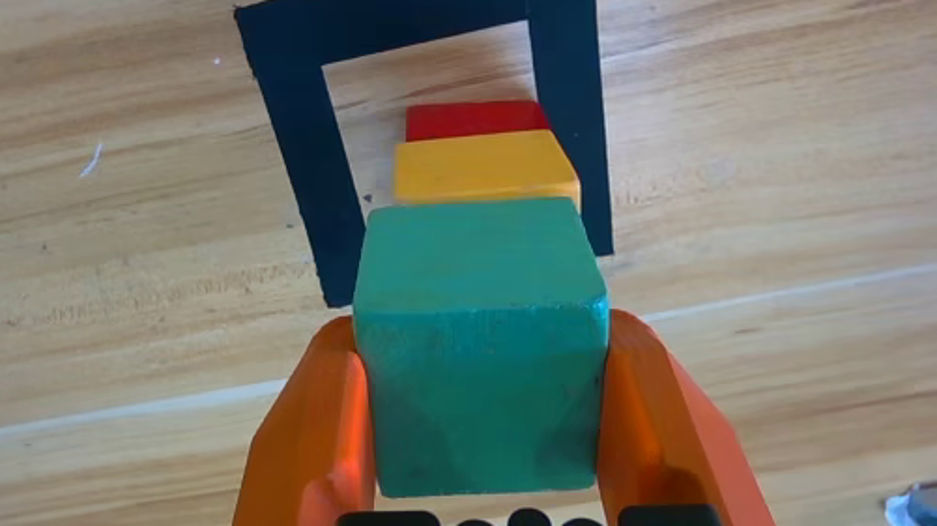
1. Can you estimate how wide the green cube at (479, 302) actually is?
4.2 cm
